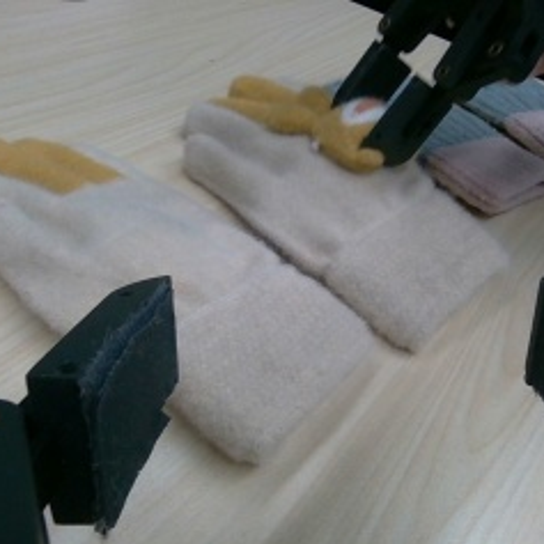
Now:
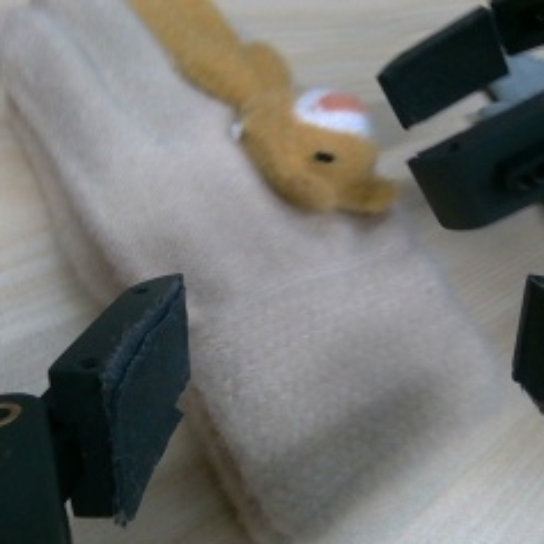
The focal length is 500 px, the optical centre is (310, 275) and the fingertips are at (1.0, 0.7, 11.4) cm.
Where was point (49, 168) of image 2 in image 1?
[16, 267]
